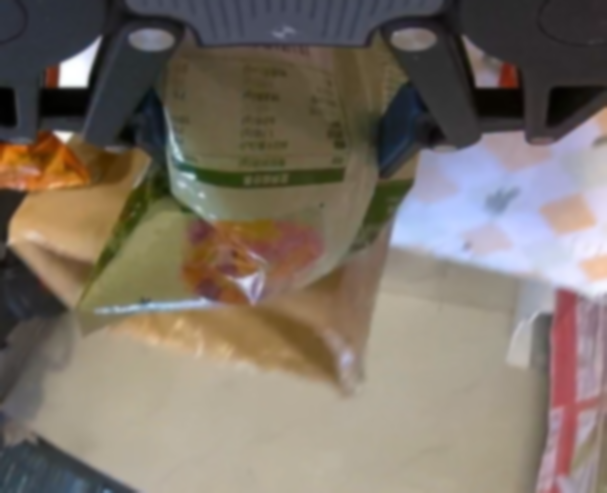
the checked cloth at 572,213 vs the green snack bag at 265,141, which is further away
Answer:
The checked cloth
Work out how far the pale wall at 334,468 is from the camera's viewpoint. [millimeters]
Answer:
1281 mm
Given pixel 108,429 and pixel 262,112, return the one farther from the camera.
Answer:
Pixel 108,429
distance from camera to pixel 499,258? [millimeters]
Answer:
512 mm
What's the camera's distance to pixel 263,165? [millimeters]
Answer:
107 mm
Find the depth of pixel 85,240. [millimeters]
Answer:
312 mm
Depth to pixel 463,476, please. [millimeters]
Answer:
1172 mm
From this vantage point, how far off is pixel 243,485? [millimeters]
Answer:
1300 mm
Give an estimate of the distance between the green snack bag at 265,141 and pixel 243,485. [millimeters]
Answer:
1453 mm
